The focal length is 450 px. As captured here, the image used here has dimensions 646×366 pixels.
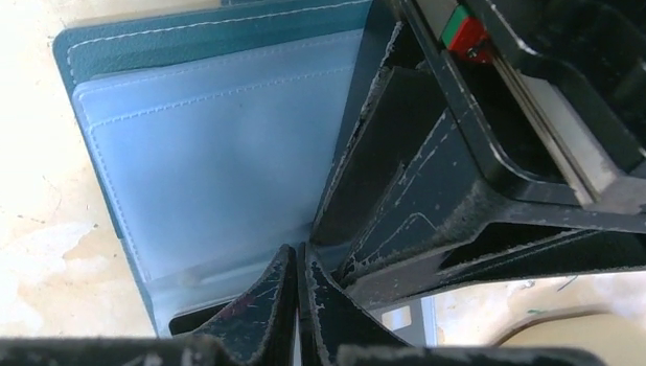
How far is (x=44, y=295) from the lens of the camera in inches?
5.37

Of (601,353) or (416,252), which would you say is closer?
(416,252)

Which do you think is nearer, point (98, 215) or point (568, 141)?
point (568, 141)

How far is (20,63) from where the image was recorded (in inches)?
4.32

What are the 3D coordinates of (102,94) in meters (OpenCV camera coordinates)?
(-0.056, -0.022, 0.112)

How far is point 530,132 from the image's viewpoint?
0.072 meters

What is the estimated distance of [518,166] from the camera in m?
0.066

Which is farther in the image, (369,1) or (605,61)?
(369,1)

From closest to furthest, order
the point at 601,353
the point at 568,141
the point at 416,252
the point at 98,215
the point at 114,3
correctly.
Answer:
the point at 568,141, the point at 416,252, the point at 114,3, the point at 98,215, the point at 601,353

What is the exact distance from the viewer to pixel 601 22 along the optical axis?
0.226ft

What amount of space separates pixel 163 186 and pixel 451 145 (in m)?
0.085

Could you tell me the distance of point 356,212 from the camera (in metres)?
0.141

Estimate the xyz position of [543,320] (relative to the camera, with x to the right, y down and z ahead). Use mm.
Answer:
(105, 66, 216)

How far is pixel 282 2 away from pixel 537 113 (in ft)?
0.249

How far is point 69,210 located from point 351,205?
8.3 centimetres

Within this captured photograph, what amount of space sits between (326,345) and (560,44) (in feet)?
0.189

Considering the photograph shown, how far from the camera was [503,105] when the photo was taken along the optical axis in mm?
75

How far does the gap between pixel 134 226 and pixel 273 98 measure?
55mm

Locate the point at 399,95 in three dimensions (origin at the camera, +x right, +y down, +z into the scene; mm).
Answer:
(18, -21, 110)

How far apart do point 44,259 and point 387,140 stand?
107mm

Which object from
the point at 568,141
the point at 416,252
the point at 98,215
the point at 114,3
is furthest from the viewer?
the point at 98,215

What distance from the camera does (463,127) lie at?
0.248 feet

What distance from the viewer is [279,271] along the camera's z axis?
113 millimetres
